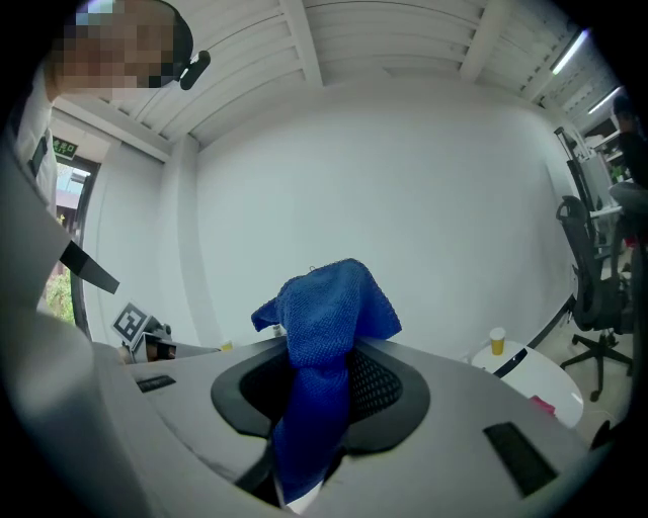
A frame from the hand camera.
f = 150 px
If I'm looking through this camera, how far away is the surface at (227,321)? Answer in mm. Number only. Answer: 1194
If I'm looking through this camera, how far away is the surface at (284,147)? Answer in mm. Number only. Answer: 1182
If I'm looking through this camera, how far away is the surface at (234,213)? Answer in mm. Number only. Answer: 1225
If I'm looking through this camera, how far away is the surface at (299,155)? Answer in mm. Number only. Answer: 1151
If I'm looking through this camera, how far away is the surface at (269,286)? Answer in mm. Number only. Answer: 1118
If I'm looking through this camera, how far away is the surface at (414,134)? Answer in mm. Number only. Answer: 1035
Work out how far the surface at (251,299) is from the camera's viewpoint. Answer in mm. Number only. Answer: 1144
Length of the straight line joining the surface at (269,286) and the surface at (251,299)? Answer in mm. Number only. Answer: 209
